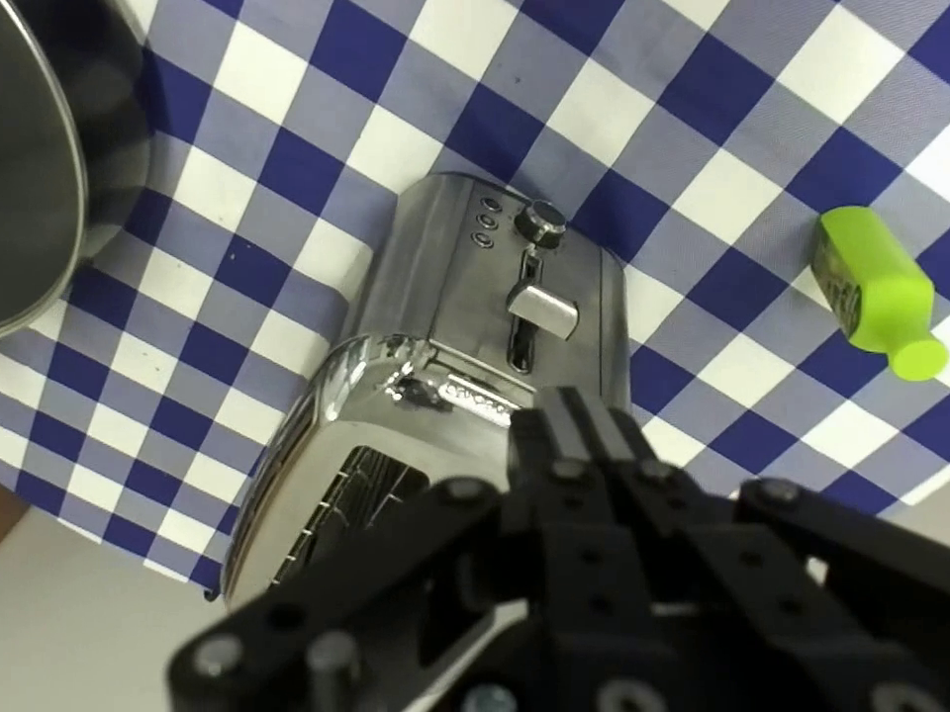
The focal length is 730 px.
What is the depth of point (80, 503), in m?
0.65
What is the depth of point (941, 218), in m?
0.39
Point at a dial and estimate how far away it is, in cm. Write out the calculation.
Location: (542, 224)
Edges: (520, 210), (562, 238)
Apparent size = sqrt((562 - 520)^2 + (238 - 210)^2) = 50 px
Physical size: about 2.6 cm
Depth = focal length * physical size / apparent size = 730 * 2.6 / 50 = 38.0 cm
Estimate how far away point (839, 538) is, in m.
0.11
